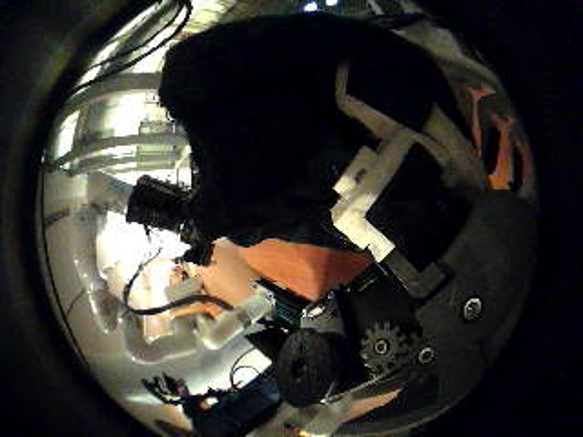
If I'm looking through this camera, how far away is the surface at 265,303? 52.3 cm
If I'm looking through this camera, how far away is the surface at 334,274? 28.0 cm
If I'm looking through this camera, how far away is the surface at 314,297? 32.6 cm
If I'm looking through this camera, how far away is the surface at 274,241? 38.7 cm
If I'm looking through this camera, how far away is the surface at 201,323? 37.3 cm
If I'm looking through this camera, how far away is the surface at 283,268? 38.2 cm
